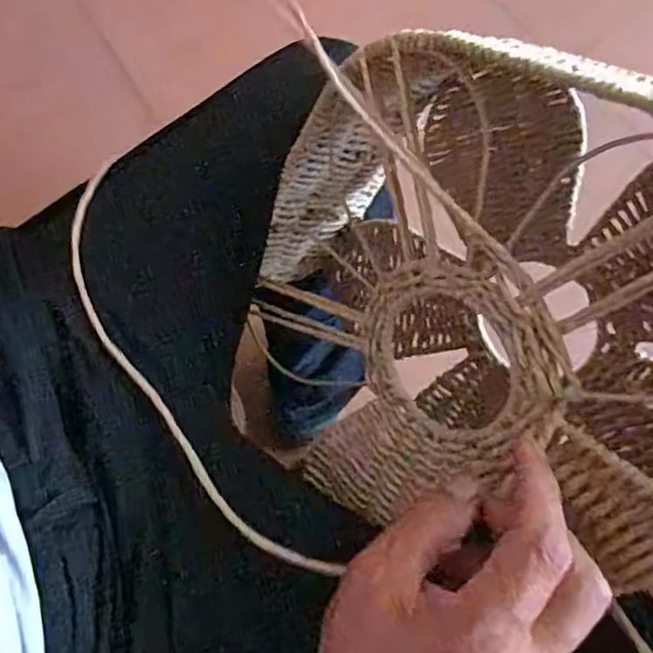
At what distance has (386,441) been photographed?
0.418 meters

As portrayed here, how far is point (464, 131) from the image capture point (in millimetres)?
450

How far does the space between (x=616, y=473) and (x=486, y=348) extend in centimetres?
16.7

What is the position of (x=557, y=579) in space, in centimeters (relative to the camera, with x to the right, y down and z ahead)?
(8.8, 9.4, 29.0)

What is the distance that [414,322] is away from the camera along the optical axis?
516mm

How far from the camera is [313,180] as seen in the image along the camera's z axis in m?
0.455

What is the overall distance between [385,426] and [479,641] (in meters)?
0.148

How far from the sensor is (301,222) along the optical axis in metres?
0.494

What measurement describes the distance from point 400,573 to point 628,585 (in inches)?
4.06

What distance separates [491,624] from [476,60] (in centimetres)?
25.2

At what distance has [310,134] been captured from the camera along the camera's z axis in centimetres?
40.7

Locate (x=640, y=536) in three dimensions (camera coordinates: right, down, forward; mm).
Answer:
(135, 86, 324)

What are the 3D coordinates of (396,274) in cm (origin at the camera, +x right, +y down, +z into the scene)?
(3.8, -3.6, 38.0)

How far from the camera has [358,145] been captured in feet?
1.465

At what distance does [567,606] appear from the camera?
0.979 feet

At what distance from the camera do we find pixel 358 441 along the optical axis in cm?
43.6
